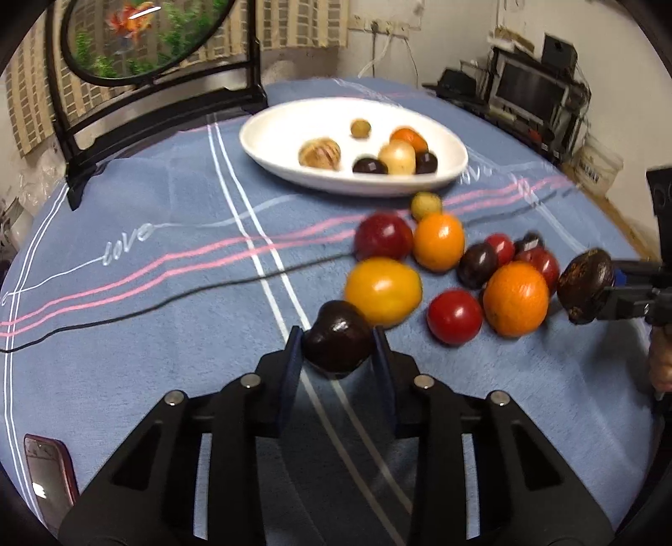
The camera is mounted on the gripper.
**how far away is the dark plum @ (x=338, y=342) from the camera in this shot
Report lengths in mm. A rough figure will do. Answer in JSON.**
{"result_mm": 105}

**Between the spot at pixel (x=378, y=162) and the spot at pixel (x=143, y=428), which is further from where the shot was taken? Answer in JSON.**
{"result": "spot at pixel (x=378, y=162)"}

**From this vantage point, how far off is the spot at pixel (x=526, y=326)? Report lengths in mm. A rough figure will do. Answer in JSON.**
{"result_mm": 116}

**Depth to the spot at pixel (x=330, y=266), please. Report lengths in mm. A rough figure will do. Answer in JSON.**
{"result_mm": 169}

**Could you figure out which of the spot at pixel (x=123, y=250) and the spot at pixel (x=300, y=114) is farther away? Answer in JSON.**
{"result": "spot at pixel (x=300, y=114)"}

